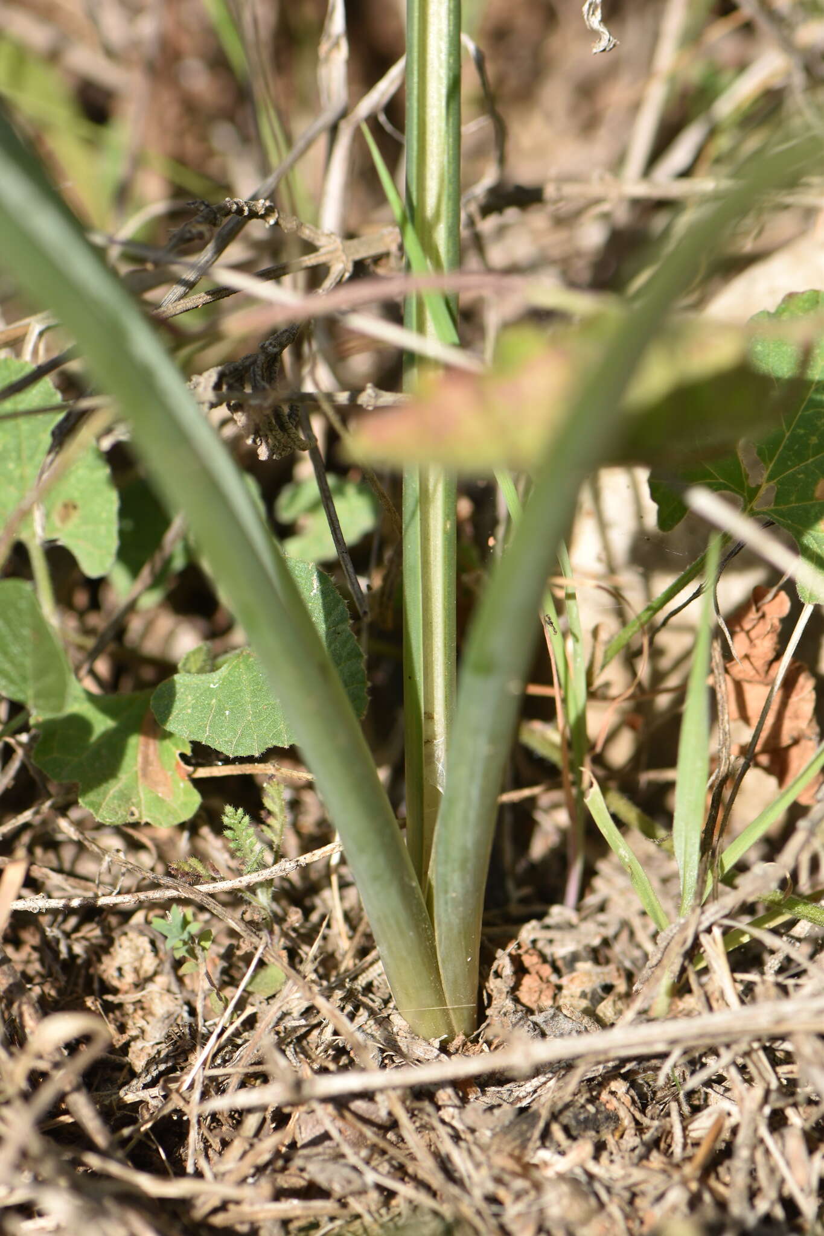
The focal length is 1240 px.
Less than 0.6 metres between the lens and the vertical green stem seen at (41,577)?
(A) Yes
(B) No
A
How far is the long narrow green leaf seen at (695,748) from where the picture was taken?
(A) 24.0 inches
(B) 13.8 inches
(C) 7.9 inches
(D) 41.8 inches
C
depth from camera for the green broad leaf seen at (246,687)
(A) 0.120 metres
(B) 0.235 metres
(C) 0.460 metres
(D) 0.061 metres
B
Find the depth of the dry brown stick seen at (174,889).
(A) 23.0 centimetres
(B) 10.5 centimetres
A
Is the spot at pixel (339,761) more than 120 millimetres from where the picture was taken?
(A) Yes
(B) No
A
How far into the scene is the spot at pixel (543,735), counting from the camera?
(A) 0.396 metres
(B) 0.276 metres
B
